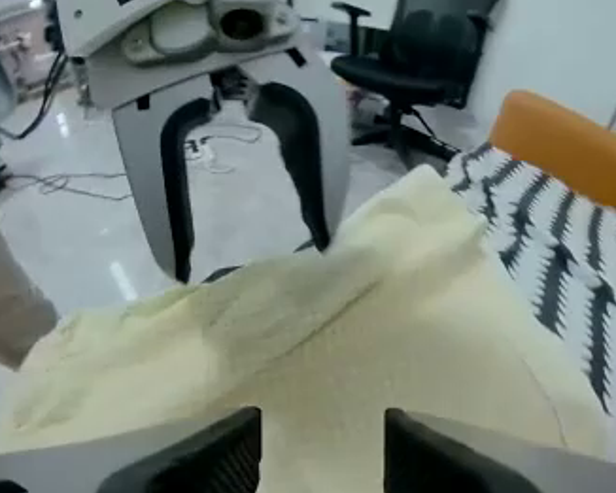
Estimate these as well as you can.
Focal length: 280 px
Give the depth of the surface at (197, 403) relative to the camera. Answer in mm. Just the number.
136

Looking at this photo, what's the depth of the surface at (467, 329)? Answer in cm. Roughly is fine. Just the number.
20

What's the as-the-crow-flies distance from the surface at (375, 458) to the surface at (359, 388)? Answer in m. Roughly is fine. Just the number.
0.04

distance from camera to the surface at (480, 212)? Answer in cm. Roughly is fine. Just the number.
35

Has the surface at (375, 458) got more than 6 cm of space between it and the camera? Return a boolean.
true

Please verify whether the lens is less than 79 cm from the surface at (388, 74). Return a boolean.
false

